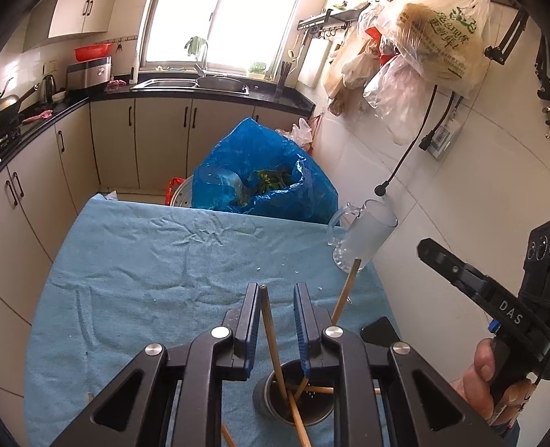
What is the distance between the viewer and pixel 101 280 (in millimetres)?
282

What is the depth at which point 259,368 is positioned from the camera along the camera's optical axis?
272 mm

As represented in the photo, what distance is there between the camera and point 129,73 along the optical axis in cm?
114.8

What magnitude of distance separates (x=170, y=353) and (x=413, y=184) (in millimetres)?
630

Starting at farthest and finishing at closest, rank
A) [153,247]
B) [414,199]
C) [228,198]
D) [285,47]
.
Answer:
[285,47] → [228,198] → [414,199] → [153,247]

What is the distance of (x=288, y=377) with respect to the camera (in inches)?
8.08

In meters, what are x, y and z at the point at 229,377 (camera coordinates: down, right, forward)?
(0.055, -0.016, 0.064)

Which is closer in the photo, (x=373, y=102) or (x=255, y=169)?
(x=373, y=102)

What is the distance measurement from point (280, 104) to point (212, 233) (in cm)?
104.0

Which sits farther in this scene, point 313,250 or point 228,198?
point 228,198

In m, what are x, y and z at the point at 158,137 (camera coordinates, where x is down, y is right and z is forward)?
(-0.541, -0.723, 1.167)

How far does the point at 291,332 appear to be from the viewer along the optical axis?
1.073 feet

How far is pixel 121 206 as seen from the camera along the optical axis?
40.8 cm

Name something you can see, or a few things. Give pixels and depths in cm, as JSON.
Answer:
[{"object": "dark round utensil holder", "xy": [297, 395], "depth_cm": 20.0}, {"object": "dark phone", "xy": [380, 332], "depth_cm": 35.4}, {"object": "blue towel", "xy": [164, 265], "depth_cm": 34.9}, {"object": "blue plastic bag", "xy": [261, 175], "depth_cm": 75.8}]

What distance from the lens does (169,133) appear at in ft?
3.829

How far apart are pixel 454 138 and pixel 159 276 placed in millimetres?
690

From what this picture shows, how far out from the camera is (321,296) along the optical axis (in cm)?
39.5

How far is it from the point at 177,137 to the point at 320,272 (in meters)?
1.207
